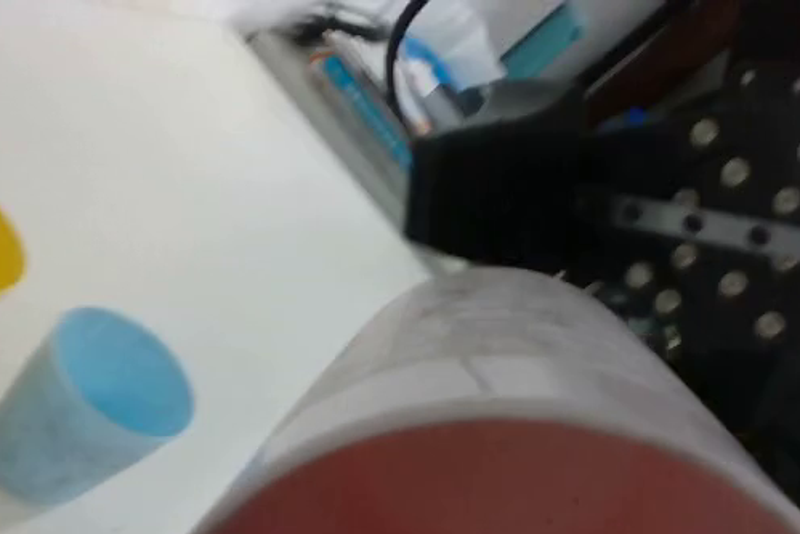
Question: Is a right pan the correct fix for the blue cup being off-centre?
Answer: no

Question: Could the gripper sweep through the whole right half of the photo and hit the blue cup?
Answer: no

